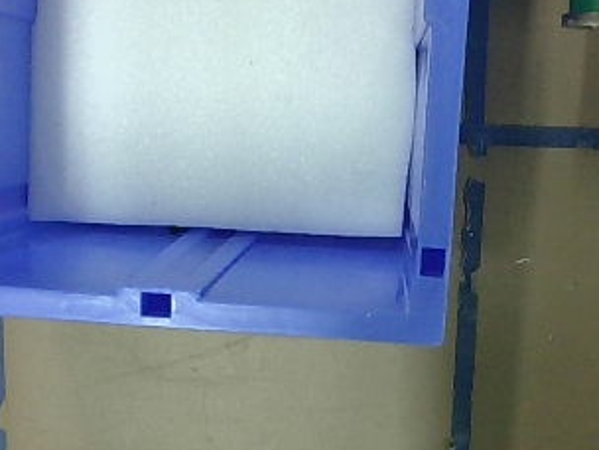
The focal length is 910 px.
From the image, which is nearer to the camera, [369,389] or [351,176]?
[351,176]

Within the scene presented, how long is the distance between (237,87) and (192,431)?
0.183m

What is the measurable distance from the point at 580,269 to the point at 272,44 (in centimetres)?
18.5

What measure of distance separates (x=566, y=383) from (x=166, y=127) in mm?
234

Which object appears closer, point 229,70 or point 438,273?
point 438,273

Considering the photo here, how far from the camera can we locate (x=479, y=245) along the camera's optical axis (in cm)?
44.8

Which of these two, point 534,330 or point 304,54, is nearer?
point 304,54

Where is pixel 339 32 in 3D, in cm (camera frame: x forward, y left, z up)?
(40.9, -1.8, 8.5)

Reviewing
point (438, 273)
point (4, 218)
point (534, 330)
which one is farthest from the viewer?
point (534, 330)

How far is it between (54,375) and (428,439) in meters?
0.197

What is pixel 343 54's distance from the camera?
41.0 centimetres

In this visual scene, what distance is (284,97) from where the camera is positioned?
1.362ft

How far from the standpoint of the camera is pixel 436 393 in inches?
18.13

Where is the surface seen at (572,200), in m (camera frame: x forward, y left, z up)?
(0.439, -0.134, 0.012)

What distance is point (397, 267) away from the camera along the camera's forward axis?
0.391 m

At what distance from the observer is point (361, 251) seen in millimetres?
418

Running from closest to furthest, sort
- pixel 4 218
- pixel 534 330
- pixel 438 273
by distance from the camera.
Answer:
pixel 438 273 → pixel 4 218 → pixel 534 330

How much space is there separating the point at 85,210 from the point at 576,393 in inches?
10.12

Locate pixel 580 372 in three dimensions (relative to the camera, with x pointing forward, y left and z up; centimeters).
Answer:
(45.0, -14.2, -7.4)

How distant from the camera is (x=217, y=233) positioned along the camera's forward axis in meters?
0.432

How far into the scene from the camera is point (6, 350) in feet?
1.589

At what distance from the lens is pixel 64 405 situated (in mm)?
485

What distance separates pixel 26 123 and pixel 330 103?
0.137 meters
